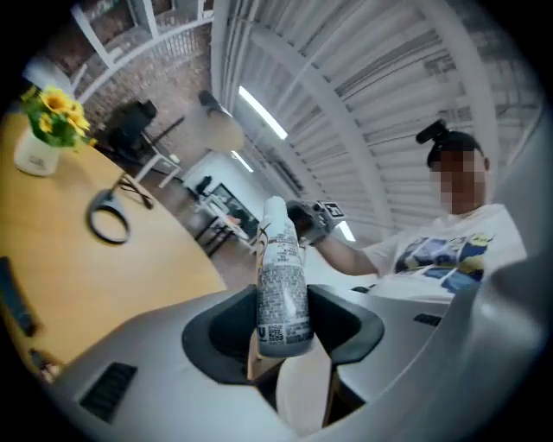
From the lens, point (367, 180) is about 2.023 m away.
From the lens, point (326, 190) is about 3.433 m away.
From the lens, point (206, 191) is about 4.626 m away.
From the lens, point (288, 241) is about 0.114 m away.
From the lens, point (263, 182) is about 5.151 m away.
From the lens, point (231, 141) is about 0.285 m away.
